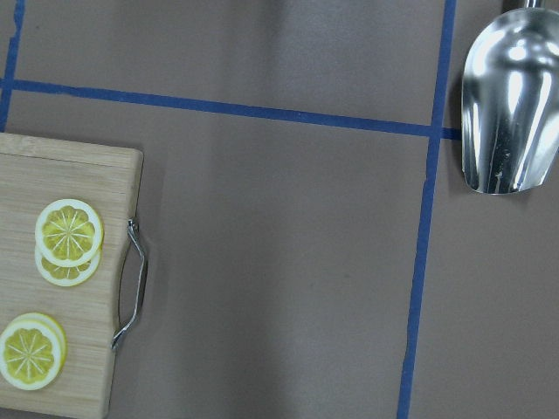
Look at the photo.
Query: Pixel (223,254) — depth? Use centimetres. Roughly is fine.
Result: Looks like 37 centimetres.
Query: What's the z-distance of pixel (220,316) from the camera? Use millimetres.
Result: Around 366 millimetres.
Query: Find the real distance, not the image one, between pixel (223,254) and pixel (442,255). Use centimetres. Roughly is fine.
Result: I get 20 centimetres.
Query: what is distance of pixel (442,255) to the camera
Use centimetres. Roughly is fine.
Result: 36 centimetres, roughly.
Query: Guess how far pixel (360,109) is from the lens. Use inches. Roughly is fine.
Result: The depth is 15 inches.
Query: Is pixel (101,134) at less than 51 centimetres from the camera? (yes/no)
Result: Yes.
